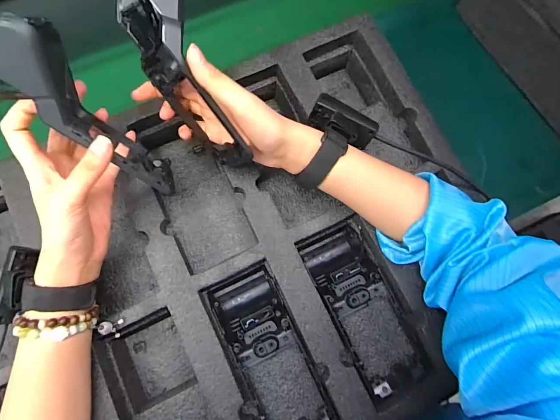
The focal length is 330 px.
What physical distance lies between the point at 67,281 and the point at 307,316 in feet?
0.761

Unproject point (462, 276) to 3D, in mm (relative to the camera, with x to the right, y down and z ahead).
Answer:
(169, 62, 319)

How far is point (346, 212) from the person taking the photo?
383mm

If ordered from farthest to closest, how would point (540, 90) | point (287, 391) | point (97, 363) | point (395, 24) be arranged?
point (395, 24) > point (540, 90) > point (287, 391) > point (97, 363)

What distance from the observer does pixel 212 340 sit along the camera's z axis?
0.344 metres

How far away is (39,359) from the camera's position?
27.5 centimetres

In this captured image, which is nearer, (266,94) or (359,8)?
(266,94)

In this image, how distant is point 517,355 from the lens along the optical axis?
260mm

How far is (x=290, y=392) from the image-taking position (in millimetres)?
363

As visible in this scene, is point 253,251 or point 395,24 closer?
point 253,251

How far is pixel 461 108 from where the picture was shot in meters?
0.582

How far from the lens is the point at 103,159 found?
26.4 cm

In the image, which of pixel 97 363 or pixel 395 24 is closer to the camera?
pixel 97 363

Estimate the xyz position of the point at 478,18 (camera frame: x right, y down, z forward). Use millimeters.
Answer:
(297, -288, 513)

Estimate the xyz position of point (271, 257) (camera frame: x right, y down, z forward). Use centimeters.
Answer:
(-1.0, 5.2, 36.6)

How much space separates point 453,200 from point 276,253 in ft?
0.596

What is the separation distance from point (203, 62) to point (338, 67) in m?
0.278

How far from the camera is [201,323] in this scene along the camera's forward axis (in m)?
0.347

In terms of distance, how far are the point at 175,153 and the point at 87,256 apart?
0.200 meters

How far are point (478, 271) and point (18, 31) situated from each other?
1.336 feet

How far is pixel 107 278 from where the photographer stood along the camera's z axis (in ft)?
1.209

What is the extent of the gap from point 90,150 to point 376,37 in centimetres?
36.6

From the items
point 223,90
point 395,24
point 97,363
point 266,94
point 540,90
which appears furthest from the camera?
point 395,24
